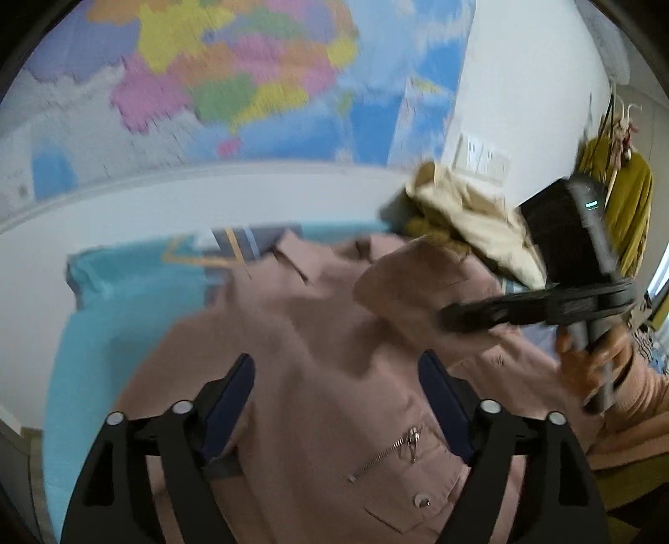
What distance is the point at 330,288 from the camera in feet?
1.091

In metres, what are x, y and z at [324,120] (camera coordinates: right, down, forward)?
(-0.015, -0.256, 0.334)

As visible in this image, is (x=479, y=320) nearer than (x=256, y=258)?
Yes

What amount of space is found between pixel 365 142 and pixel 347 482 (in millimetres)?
462

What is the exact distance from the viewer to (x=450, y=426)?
7.4 cm

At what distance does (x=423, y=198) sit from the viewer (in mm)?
411

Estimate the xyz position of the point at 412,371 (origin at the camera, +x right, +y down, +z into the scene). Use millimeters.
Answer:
(85, 93, 264)

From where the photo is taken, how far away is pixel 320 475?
0.170m

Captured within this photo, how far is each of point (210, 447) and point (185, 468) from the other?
0.019 metres

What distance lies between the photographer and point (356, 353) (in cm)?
26.4

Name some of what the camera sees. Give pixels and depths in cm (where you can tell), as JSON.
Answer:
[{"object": "dusty-pink jacket", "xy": [317, 334], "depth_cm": 26.6}, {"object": "teal sheet", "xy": [104, 301]}, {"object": "mustard garment", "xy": [628, 209]}]

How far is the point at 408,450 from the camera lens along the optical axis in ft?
0.645

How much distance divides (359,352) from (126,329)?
0.292m

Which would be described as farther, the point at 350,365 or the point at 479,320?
the point at 350,365

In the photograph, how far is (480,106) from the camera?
39.8 cm

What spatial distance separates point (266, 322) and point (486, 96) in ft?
2.090

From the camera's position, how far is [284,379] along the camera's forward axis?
0.221 meters

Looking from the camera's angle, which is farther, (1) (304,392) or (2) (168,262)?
(2) (168,262)
